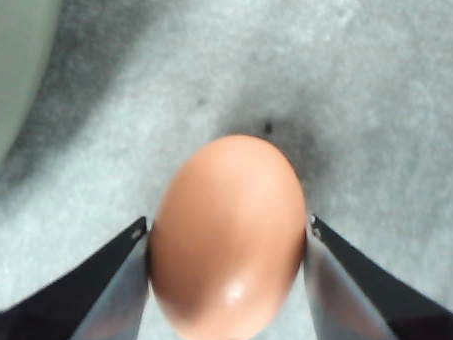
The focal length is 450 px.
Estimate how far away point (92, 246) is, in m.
0.16
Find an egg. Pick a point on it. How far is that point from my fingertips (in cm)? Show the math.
Where the fingertips would meet: pixel (226, 228), depth ≈ 13.4 cm
Egg: pixel (226, 243), depth ≈ 10.8 cm
Forward = object depth - fingertip depth = 10.8 - 13.4 = -2.6 cm
Right of the fingertips ≈ 0.0 cm
Down from the fingertips ≈ -0.2 cm
Straight-line distance = √(forward² + right² + down²) = √((-2.6)² + 0.0² + (-0.2)²) = 2.6 cm
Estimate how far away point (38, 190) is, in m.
0.16
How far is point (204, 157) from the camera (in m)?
0.12
